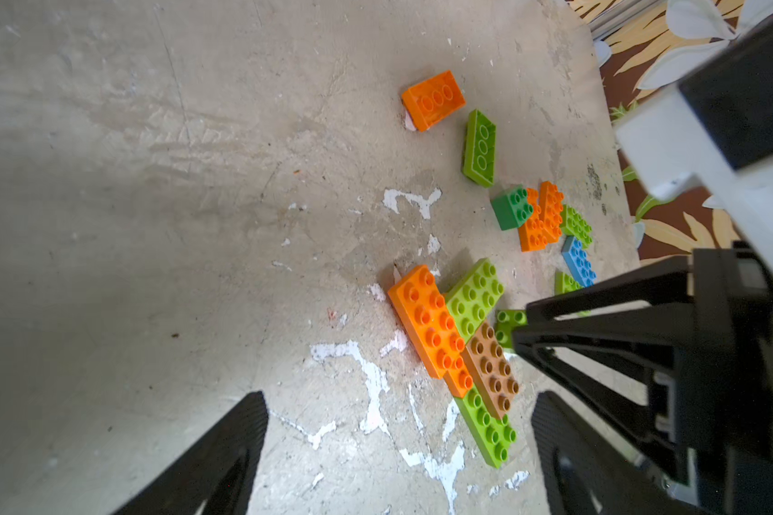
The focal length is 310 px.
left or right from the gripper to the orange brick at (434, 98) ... right
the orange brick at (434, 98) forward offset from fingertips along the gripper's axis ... 21.2 centimetres
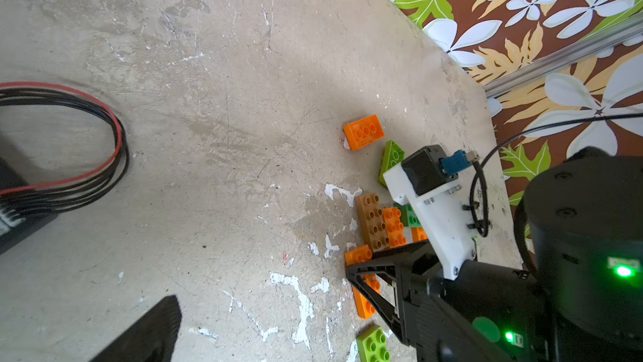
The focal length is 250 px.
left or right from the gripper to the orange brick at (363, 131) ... right
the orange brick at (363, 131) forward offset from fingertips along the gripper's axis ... 24.5 centimetres
